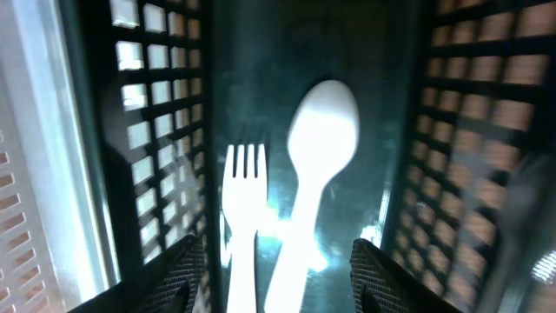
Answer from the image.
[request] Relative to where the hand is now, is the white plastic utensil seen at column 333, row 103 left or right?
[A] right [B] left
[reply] A
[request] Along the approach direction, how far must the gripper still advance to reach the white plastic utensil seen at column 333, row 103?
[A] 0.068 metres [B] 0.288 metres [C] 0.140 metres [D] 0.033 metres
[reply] A
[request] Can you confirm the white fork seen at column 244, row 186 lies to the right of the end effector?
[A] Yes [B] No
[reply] B
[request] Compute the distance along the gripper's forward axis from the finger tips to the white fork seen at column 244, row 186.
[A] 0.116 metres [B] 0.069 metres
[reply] B
